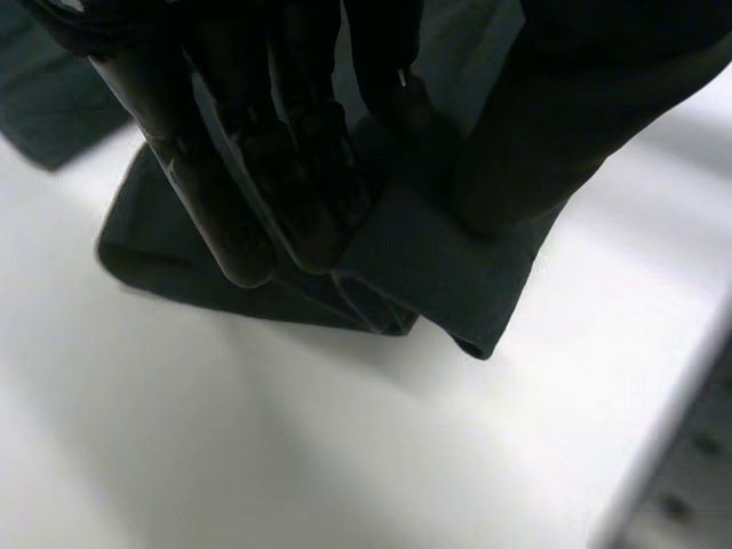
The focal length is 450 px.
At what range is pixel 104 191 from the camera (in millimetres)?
421
